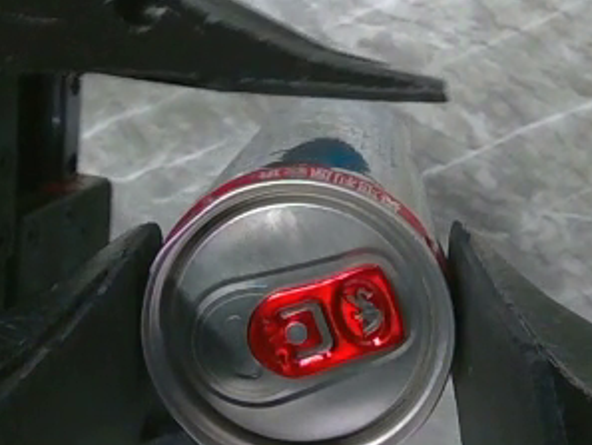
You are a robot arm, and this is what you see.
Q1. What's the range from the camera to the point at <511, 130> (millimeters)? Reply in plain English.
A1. The point at <511, 130> has a depth from the camera of 328 mm.

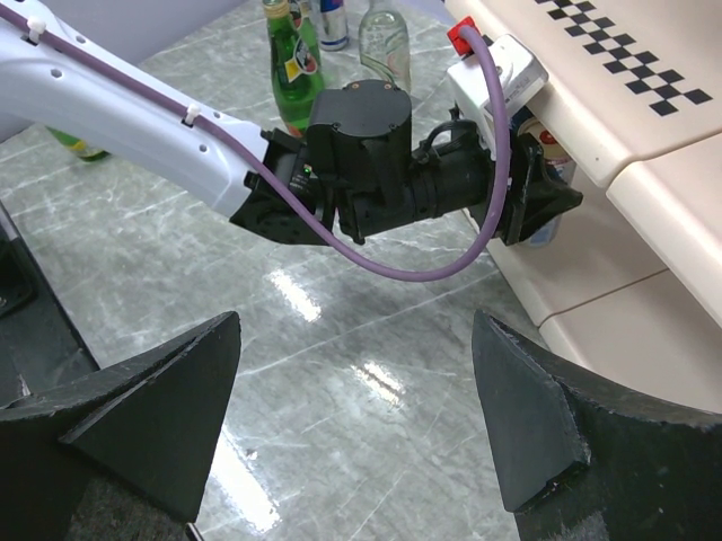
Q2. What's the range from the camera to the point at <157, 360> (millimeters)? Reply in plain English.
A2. The point at <157, 360> has a depth from the camera of 99 mm.

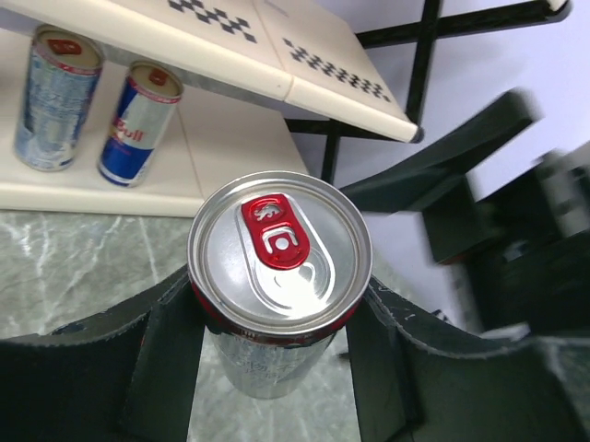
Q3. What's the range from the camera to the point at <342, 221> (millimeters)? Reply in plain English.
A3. The point at <342, 221> has a depth from the camera of 108 mm.

